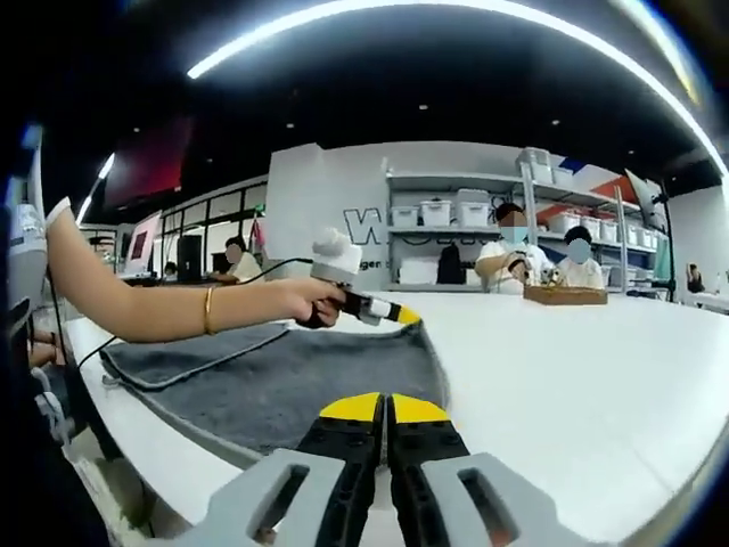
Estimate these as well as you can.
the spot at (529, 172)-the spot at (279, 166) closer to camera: spot at (529, 172)
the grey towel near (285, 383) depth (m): 0.2
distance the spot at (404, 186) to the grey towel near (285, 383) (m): 2.6
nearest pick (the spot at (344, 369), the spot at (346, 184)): spot at (344, 369)
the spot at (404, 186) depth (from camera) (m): 2.5
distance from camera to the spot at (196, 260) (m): 2.4
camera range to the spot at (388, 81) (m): 1.7
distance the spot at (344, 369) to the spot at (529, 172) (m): 2.6
